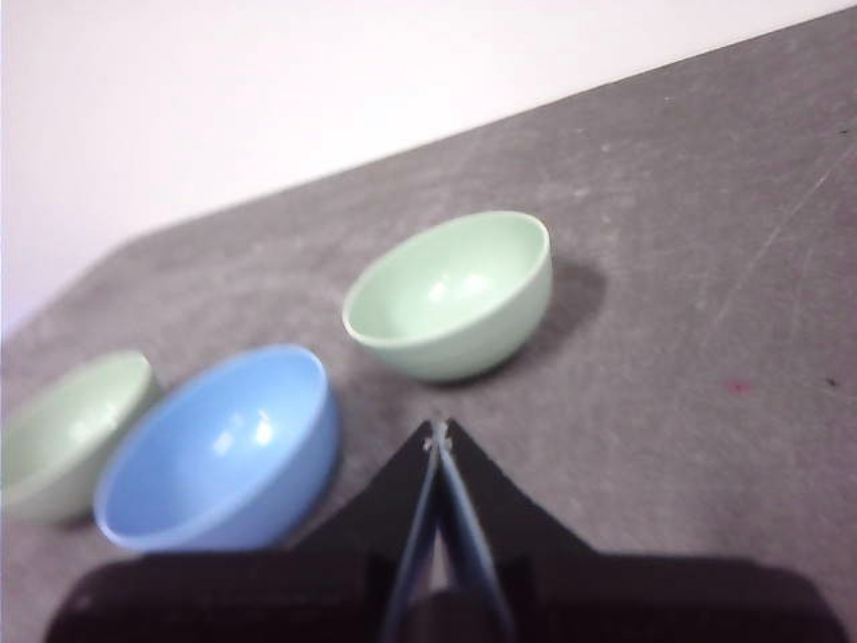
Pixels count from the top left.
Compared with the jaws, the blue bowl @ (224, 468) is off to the left.
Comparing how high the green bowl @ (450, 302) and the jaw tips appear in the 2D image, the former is higher.
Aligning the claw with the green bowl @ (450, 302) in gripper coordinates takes 9mm right and 72mm down.
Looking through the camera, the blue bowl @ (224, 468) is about 380mm away.
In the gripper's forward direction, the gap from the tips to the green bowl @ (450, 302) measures 292mm.
